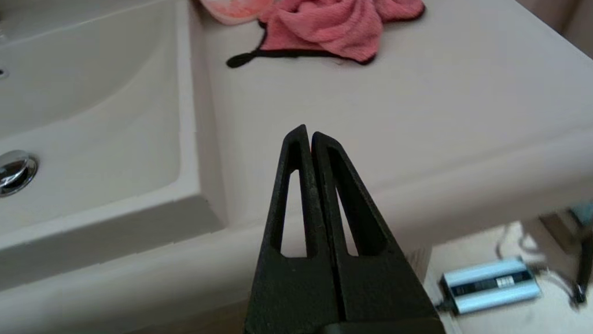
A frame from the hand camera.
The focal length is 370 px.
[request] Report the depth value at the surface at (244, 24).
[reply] 497 mm.
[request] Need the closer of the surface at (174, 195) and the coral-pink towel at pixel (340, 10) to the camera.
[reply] The surface at (174, 195).
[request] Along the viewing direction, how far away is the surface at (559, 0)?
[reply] 755 mm.
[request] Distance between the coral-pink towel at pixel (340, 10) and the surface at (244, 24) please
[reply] 155 mm.
